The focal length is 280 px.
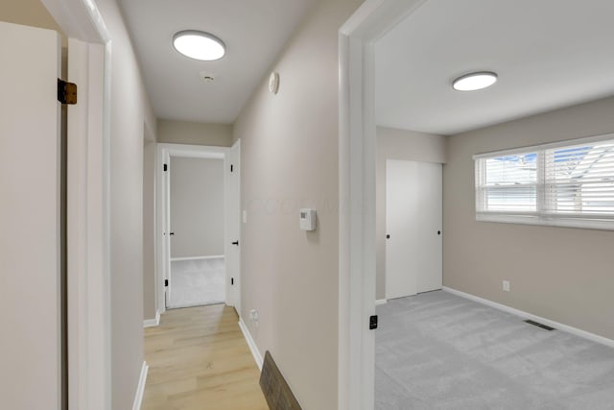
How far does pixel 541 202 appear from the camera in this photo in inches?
136

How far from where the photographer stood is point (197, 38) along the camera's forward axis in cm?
177

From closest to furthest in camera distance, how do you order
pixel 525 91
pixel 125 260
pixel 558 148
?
pixel 125 260 → pixel 525 91 → pixel 558 148

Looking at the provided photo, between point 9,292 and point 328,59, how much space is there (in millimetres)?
1543

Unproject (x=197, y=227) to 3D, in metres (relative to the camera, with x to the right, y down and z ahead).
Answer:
(-2.74, 0.55, 7.02)

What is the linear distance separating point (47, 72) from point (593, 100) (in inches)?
173

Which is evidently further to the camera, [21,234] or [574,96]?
[574,96]

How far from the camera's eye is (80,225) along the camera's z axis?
1.07 meters

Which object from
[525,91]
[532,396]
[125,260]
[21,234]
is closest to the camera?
[21,234]

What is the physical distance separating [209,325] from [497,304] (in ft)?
12.4

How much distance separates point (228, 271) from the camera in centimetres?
387

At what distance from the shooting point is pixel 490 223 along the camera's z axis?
13.1 ft

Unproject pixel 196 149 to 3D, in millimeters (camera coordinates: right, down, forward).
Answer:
(-1453, -729, 3686)

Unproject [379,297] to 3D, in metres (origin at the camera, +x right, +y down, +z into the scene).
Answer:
(1.04, 1.32, 4.04)

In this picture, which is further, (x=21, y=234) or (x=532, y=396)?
(x=532, y=396)

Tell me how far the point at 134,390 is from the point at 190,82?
2.37 metres

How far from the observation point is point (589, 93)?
2.75 metres

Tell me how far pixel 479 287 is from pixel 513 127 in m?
2.27

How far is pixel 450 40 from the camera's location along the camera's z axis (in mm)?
1870

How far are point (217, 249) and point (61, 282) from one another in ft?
20.8

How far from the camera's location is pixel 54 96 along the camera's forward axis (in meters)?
1.01

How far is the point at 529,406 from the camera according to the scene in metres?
1.99
